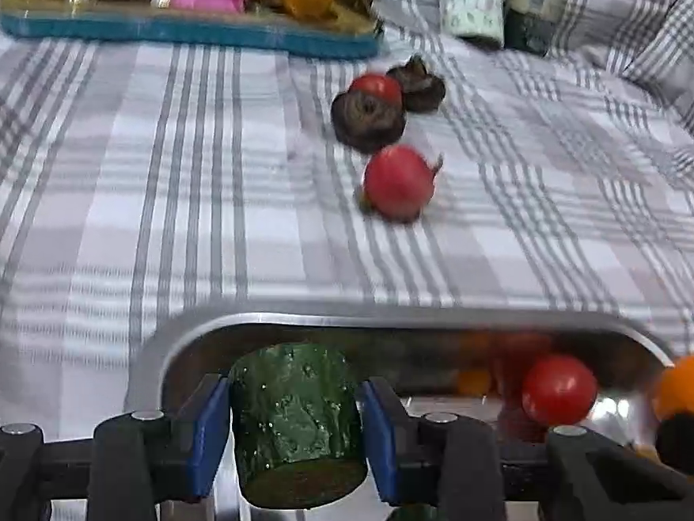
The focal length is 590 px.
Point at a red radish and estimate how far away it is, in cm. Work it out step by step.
Pixel: (400, 183)
Endpoints: (379, 218), (416, 149)
Size in pixels = √((416 − 379)² + (218 − 149)²) = 78 px
True size ≈ 4.0 cm
Depth = focal length × true size / size in pixels = 590 × 4.0 / 78 = 30.3 cm
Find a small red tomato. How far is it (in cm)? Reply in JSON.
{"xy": [558, 389], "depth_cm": 23.3}
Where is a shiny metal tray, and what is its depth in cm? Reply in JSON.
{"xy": [200, 338], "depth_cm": 21.3}
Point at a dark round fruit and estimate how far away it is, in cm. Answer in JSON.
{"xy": [366, 118], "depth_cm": 34.1}
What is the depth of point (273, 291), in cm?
25.2
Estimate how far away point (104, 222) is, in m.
0.26
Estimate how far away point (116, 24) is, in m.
0.39
